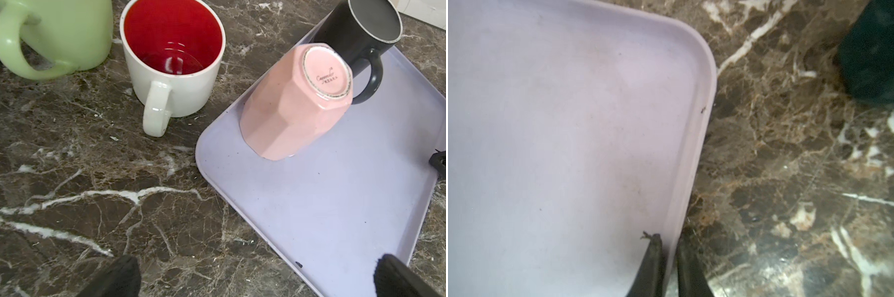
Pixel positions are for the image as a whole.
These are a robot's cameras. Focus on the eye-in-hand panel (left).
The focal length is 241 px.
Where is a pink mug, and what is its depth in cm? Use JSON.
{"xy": [290, 113], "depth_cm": 20.2}
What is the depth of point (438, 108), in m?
0.42
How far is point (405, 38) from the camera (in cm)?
46.3
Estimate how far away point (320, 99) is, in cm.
18.9
